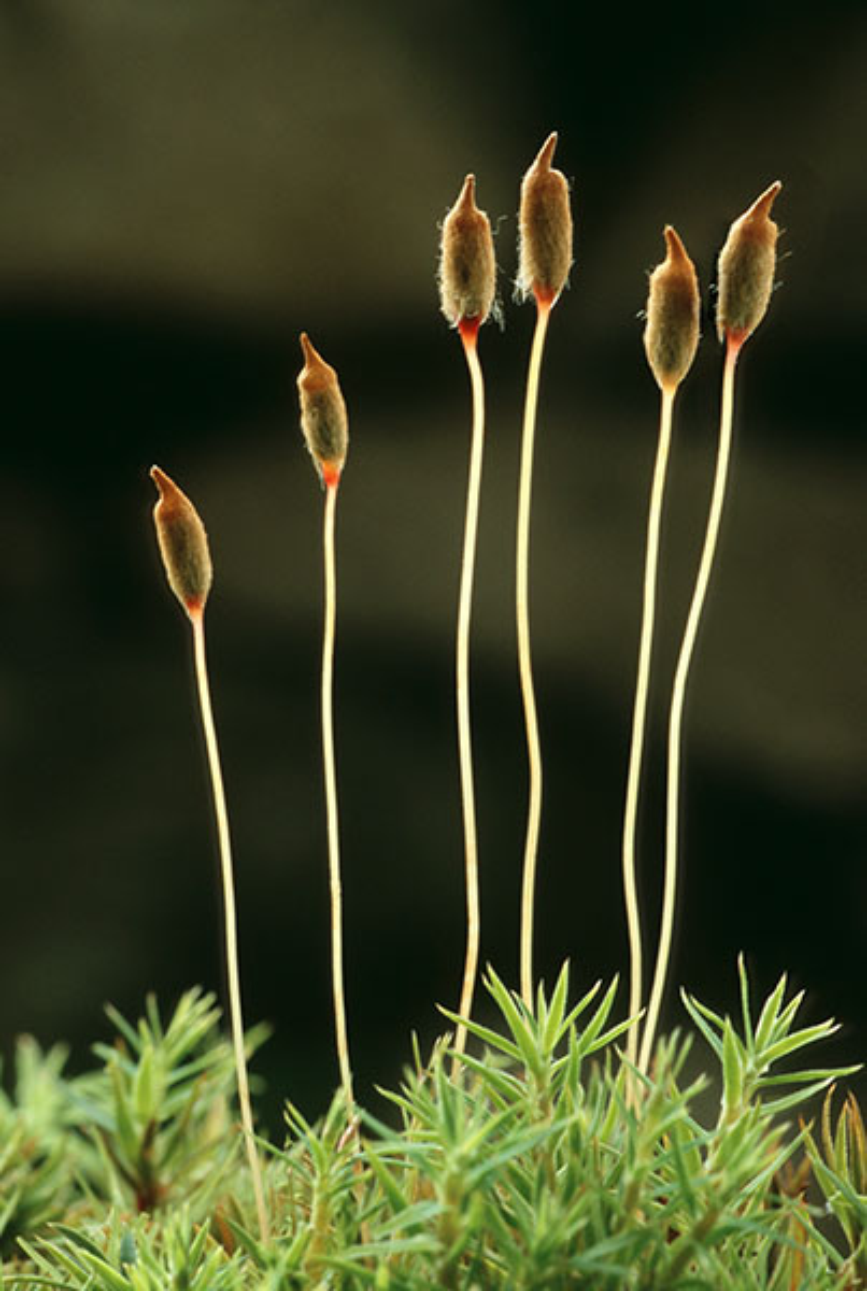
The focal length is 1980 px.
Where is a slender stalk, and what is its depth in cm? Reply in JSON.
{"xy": [461, 681], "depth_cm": 9.8}
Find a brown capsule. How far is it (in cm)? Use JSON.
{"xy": [545, 229], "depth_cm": 9.2}
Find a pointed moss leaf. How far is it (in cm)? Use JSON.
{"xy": [517, 1023], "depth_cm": 9.4}
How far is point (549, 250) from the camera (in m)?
0.093
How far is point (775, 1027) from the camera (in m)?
0.095
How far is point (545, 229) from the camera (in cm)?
9.2
